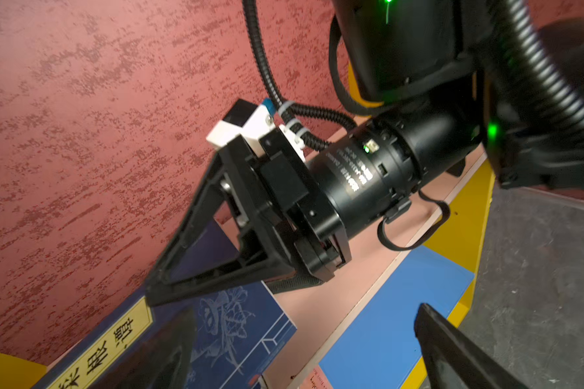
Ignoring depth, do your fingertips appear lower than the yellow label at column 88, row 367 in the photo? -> No.
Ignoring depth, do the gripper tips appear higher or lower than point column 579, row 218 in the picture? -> Lower.
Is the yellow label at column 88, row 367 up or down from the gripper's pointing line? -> Down.
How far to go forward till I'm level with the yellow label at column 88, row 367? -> 37 mm.
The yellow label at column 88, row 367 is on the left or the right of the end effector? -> Left.
